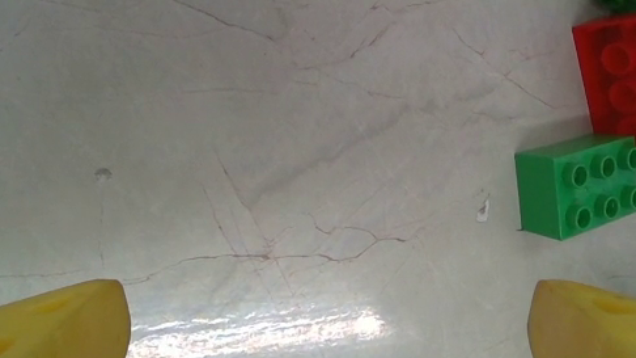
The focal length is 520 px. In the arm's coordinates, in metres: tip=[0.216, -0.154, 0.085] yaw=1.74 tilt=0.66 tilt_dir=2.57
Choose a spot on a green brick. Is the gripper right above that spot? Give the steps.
Green brick: at (577, 184)
Going straight down, the gripper lands at: (220, 237)
Error right in the image ~ 0.130 m
Error up in the image ~ 0.010 m
Image right, in the arm's axes = (cos(yaw), sin(yaw)) = (cos(1.74), sin(1.74)) = (-0.168, 0.986)
Image up, in the arm's axes = (-sin(yaw), cos(yaw)) = (-0.986, -0.168)
Move = error right * image right + error up * image up = 0.130 * (-0.168, 0.986) + 0.010 * (-0.986, -0.168) = (-0.032, 0.127) m
Goal = tip + move = (0.216, -0.154) + (-0.032, 0.127) = (0.184, -0.027) m
Distance to move = sqrt((-0.032)**2 + 0.127**2) = 0.131 m
Lined up (within 0.02 m)? 0.131 >= 0.02, so no
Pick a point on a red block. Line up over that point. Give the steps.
Red block: at (630, 57)
Going straight down, the gripper lands at: (220, 237)
Error right in the image ~ 0.156 m
Error up in the image ~ 0.059 m
Image right, in the arm's axes = (cos(yaw), sin(yaw)) = (cos(1.74), sin(1.74)) = (-0.168, 0.986)
Image up, in the arm's axes = (-sin(yaw), cos(yaw)) = (-0.986, -0.168)
Move = error right * image right + error up * image up = 0.156 * (-0.168, 0.986) + 0.059 * (-0.986, -0.168) = (-0.084, 0.144) m
Goal = tip + move = (0.216, -0.154) + (-0.084, 0.144) = (0.132, -0.010) m
Distance to move = sqrt((-0.084)**2 + 0.144**2) = 0.167 m
Lined up before moving (within 0.02 m)? 0.167 >= 0.02, so no
